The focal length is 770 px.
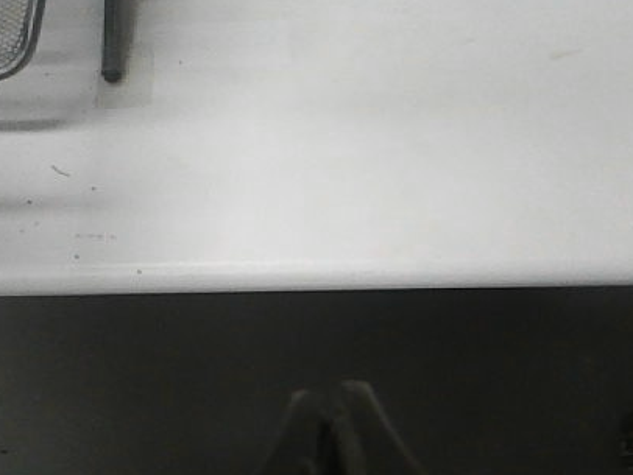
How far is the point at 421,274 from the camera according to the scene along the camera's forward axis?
1.230ft

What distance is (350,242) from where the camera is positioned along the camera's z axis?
0.381 m

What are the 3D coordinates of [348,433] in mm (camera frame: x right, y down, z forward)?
(4, 24, 95)

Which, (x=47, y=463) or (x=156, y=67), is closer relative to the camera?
(x=156, y=67)

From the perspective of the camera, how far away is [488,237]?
38.0 centimetres

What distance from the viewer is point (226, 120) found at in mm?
410

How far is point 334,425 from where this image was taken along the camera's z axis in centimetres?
9.7

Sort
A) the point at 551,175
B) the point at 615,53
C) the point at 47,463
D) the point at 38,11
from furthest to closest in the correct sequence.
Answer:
the point at 47,463 → the point at 615,53 → the point at 551,175 → the point at 38,11

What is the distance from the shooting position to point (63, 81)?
0.422 metres

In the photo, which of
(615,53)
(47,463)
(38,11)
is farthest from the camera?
(47,463)

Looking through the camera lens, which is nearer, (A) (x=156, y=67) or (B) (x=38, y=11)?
(B) (x=38, y=11)

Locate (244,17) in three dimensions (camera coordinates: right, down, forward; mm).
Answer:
(-41, -124, 435)

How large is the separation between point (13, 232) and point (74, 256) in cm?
3.4

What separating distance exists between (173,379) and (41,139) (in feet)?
2.405

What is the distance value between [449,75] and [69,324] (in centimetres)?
85.9

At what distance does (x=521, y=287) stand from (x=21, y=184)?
0.861ft

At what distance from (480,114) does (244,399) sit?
76.1 cm

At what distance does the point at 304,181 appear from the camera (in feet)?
1.296

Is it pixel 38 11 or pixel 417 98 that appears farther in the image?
pixel 417 98

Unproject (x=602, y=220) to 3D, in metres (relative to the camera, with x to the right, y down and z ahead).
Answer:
(0.142, -0.009, 0.381)

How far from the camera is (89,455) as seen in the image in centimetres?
106.6

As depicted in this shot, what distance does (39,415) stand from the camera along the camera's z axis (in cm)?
108.7

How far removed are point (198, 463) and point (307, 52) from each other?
0.771 metres
